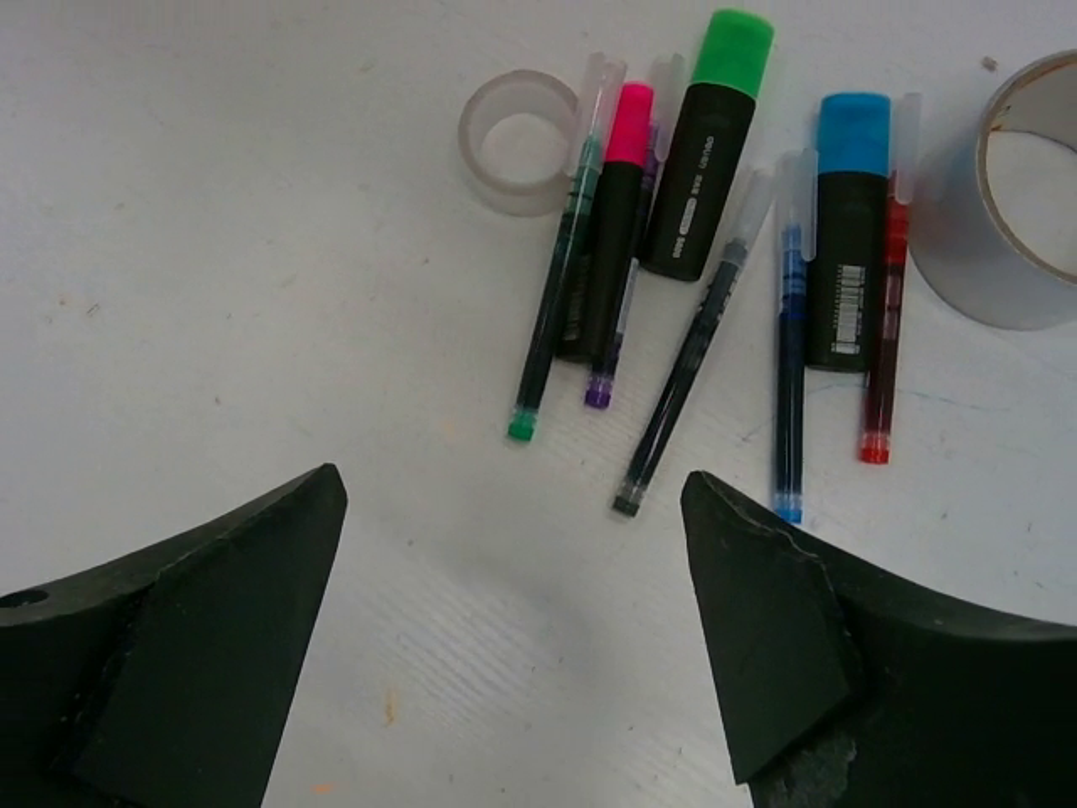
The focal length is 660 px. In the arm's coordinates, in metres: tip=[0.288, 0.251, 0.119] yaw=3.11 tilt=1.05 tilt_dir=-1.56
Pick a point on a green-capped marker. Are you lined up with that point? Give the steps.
Green-capped marker: pixel (731, 66)
Going straight down, the gripper lands at: (538, 502)
Error right in the picture ≈ 0.073 m
Error up in the picture ≈ 0.163 m
Picture right, in the arm's axes = (cos(yaw), sin(yaw)) = (cos(3.11), sin(3.11)) = (-1.000, 0.032)
Picture up, in the arm's axes = (-sin(yaw), cos(yaw)) = (-0.032, -1.000)
Move = error right × picture right + error up × picture up = 0.073 × (-1.000, 0.032) + 0.163 × (-0.032, -1.000) = (-0.078, -0.161) m
Target = tip + move = (0.288, 0.251) + (-0.078, -0.161) = (0.210, 0.090) m
Length of the move = √((-0.078)² + (-0.161)²) = 0.179 m
Lined up (within 0.02 m)? 0.179 ≥ 0.02, so no
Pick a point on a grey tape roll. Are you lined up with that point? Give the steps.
Grey tape roll: pixel (970, 256)
Going straight down, the gripper lands at: (538, 502)
Error right in the picture ≈ 0.150 m
Error up in the picture ≈ 0.084 m
Picture right, in the arm's axes = (cos(yaw), sin(yaw)) = (cos(3.11), sin(3.11)) = (-1.000, 0.032)
Picture up, in the arm's axes = (-sin(yaw), cos(yaw)) = (-0.032, -1.000)
Move = error right × picture right + error up × picture up = 0.150 × (-1.000, 0.032) + 0.084 × (-0.032, -1.000) = (-0.153, -0.079) m
Target = tip + move = (0.288, 0.251) + (-0.153, -0.079) = (0.135, 0.172) m
Length of the move = √((-0.153)² + (-0.079)²) = 0.172 m
Lined up (within 0.02 m)? 0.172 ≥ 0.02, so no
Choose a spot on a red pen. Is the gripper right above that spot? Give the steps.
Red pen: pixel (906, 113)
Going straight down, the gripper lands at: (538, 502)
Error right in the picture ≈ 0.144 m
Error up in the picture ≈ 0.153 m
Picture right, in the arm's axes = (cos(yaw), sin(yaw)) = (cos(3.11), sin(3.11)) = (-1.000, 0.032)
Picture up, in the arm's axes = (-sin(yaw), cos(yaw)) = (-0.032, -1.000)
Move = error right × picture right + error up × picture up = 0.144 × (-1.000, 0.032) + 0.153 × (-0.032, -1.000) = (-0.149, -0.148) m
Target = tip + move = (0.288, 0.251) + (-0.149, -0.148) = (0.139, 0.103) m
Length of the move = √((-0.149)² + (-0.148)²) = 0.210 m
Lined up (within 0.02 m)? 0.210 ≥ 0.02, so no
